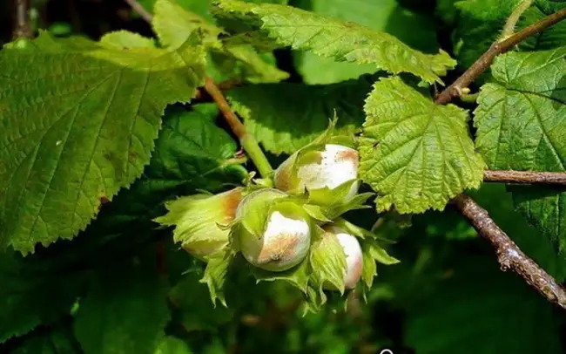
(1) Before the grasp: does the green nut husk at (202,221) fit within a 0.04 m grip aperture?
Solution: yes
(2) Camera-to-green nut husk at (202,221) range? A rough figure will do.
Solution: 0.34 m
(3) Please report the distance between the lens and the green leaf at (175,170). A rough figure will do.
Solution: 0.37 m
(4) Camera-to-brown stem at (225,108) range? A rough figure will do.
Solution: 0.38 m
